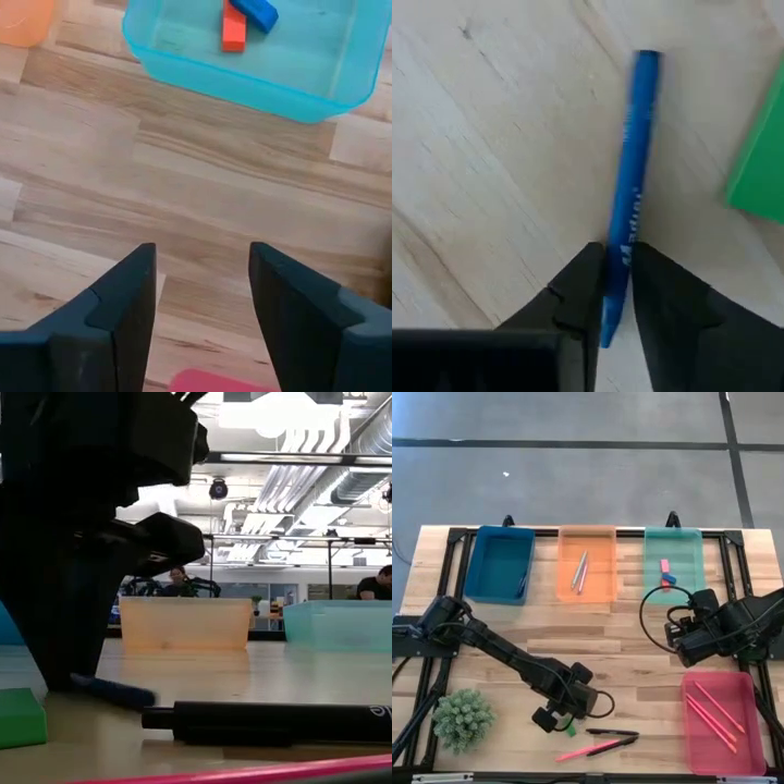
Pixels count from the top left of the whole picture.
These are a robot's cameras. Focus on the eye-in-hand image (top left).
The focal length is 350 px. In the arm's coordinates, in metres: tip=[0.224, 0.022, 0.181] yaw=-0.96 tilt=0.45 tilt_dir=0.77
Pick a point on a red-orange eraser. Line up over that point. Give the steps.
Red-orange eraser: at (232, 27)
Going straight down, the gripper lands at: (203, 237)
Gap right in the picture ≈ 0.027 m
Gap up in the picture ≈ 0.186 m
Picture right, in the arm's axes = (cos(yaw), sin(yaw)) = (cos(-0.96), sin(-0.96)) = (0.574, -0.819)
Picture up, in the arm's axes = (-sin(yaw), cos(yaw)) = (0.819, 0.574)
Move = gap right × picture right + gap up × picture up = 0.027 × (0.574, -0.819) + 0.186 × (0.819, 0.574) = (0.168, 0.085) m
Goal = tip + move = (0.224, 0.022) + (0.168, 0.085) = (0.392, 0.107) m
Length of the move = √(0.168² + 0.085²) = 0.188 m
Lined up before moving (within 0.02 m)? 0.188 ≥ 0.02, so no
